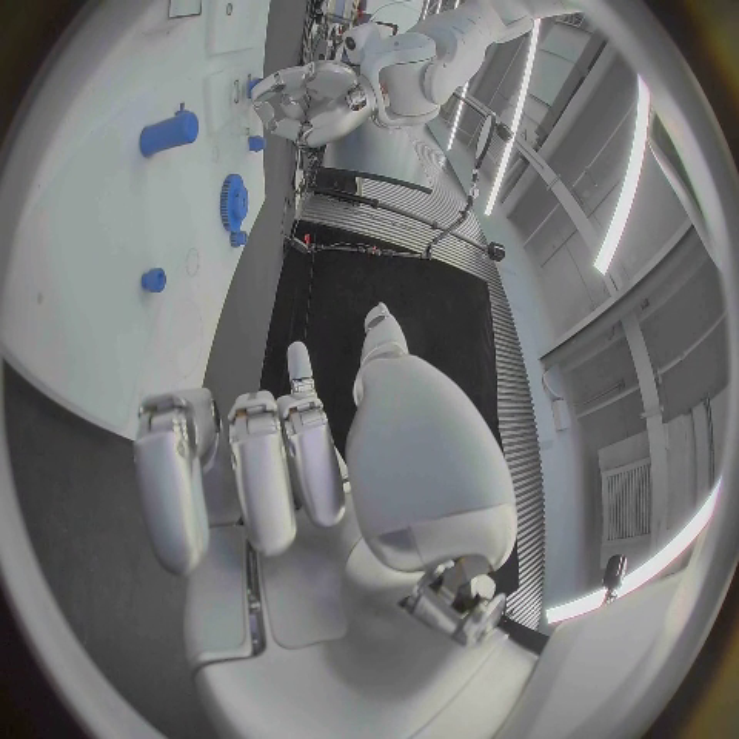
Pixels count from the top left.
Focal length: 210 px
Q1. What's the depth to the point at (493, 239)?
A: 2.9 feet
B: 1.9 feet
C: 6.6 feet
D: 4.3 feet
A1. C: 6.6 feet

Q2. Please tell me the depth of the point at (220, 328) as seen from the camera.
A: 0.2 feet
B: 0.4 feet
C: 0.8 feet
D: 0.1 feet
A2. C: 0.8 feet

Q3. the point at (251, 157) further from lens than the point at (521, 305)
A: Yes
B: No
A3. B: No

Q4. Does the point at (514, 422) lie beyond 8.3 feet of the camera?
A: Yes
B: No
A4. B: No

